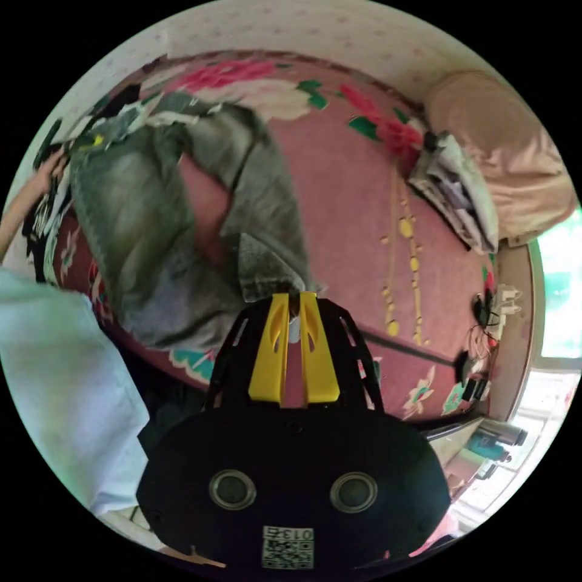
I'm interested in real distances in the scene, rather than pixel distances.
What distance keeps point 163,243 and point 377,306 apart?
46.5cm

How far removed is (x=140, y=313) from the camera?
24.2 cm

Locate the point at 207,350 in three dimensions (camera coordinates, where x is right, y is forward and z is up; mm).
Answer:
(-158, 287, -102)

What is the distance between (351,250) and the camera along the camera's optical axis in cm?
34.3

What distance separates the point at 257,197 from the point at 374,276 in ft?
0.983

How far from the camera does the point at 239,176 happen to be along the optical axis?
0.996ft

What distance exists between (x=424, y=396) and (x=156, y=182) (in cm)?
93.0

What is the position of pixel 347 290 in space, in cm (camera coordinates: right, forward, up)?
(11.2, 33.8, 1.0)

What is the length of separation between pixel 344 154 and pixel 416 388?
69.4cm

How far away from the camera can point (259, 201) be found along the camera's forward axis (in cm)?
31.2

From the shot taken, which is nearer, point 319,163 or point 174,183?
point 174,183

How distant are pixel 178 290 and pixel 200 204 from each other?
17.8cm

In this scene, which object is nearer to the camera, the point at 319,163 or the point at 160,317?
the point at 160,317

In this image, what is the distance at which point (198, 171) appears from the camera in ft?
0.951

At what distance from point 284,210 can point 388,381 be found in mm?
462

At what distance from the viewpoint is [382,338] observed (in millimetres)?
351

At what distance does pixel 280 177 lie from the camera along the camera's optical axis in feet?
1.043

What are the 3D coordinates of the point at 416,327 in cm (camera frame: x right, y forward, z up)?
(32.6, 37.1, -8.2)

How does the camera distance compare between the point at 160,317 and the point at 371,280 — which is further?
the point at 371,280

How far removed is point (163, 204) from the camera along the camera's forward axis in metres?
0.266

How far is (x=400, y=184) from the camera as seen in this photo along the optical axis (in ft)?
1.292
